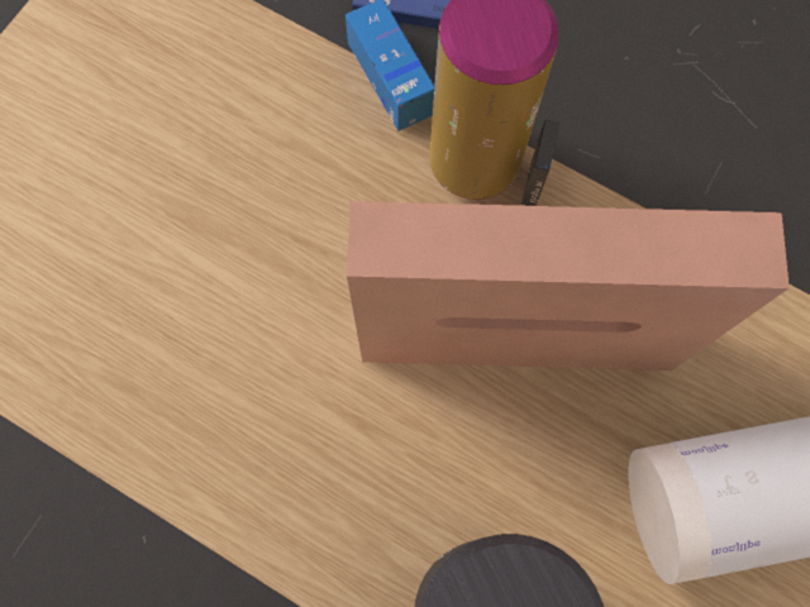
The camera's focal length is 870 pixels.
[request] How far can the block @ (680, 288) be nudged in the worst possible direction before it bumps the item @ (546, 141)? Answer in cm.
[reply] 6.2
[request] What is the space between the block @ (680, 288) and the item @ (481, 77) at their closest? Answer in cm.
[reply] 6.5
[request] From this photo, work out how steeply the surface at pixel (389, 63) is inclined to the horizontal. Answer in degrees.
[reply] 0
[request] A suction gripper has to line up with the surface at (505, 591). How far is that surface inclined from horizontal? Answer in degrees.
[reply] 0
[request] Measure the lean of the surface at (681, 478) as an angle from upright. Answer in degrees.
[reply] 65
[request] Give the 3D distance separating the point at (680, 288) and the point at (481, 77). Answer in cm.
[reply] 12.5
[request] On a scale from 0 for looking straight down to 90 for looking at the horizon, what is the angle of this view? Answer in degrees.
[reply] 17
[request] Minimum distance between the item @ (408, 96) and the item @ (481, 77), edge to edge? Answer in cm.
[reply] 1.1
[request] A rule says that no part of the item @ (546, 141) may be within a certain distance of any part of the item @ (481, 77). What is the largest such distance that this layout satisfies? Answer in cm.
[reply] 0.6
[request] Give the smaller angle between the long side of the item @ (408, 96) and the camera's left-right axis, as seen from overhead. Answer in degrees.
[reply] 63
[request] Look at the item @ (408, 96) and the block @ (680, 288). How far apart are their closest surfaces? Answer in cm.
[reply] 10.8
